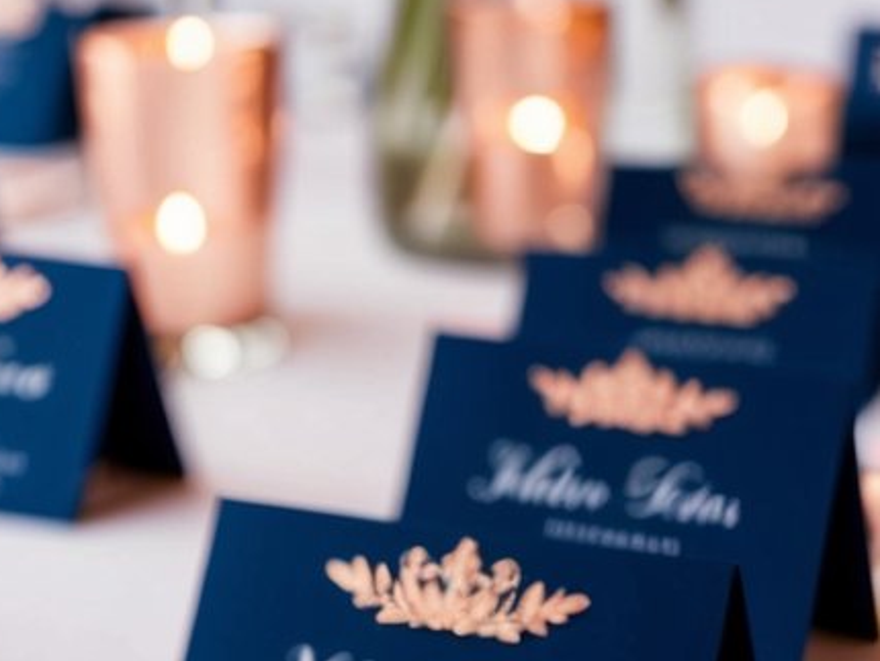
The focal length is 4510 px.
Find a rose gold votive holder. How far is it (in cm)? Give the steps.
Location: (185, 160)
Edge pixels: (168, 21), (203, 326)
Span in pixels = sqrt((203 - 168)^2 + (326 - 21)^2) = 307 px
Real span: about 8.2 cm
Distance from the camera = focal length * real span / span in pixels = 4510 * 8.2 / 307 = 120.5 cm
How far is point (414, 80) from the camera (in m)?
1.324
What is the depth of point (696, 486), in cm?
100.1
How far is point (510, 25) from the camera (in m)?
1.261
